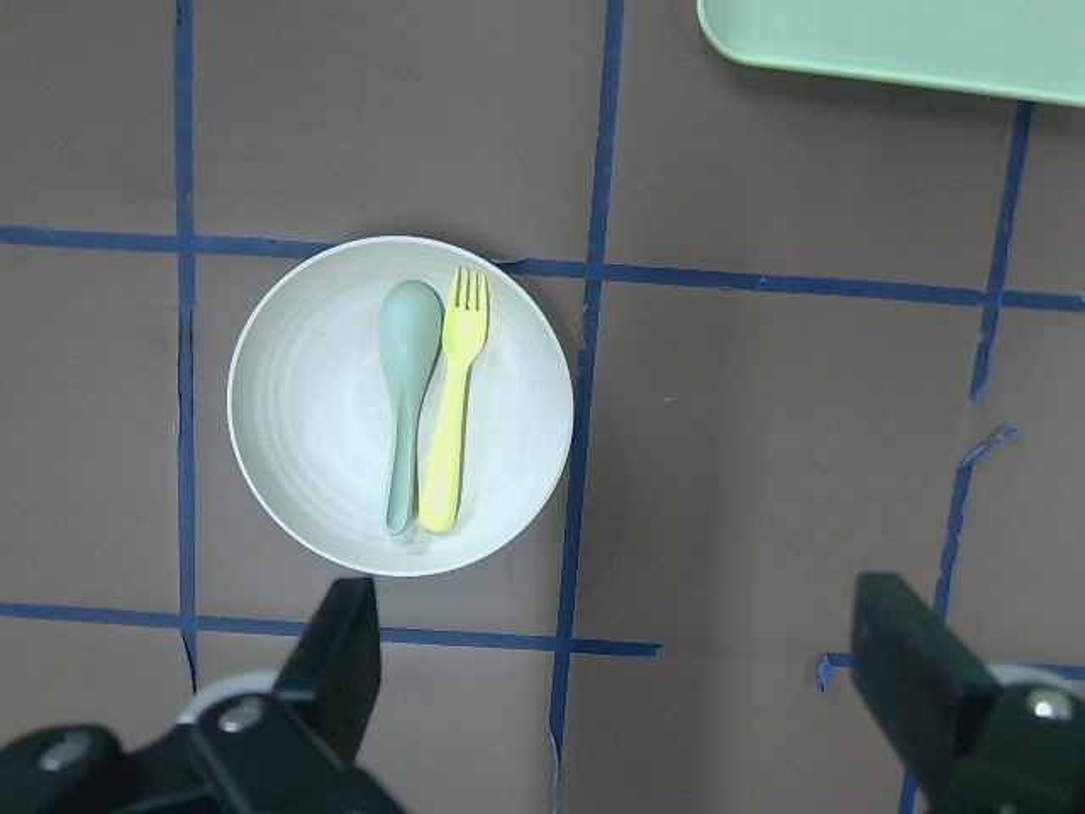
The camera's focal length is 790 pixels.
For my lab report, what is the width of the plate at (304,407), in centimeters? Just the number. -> 19.9
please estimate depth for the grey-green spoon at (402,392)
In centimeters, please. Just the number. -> 46.8
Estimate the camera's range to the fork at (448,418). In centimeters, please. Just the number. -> 46.9
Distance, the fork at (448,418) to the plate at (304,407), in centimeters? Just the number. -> 8.8
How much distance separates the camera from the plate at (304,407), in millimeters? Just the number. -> 476
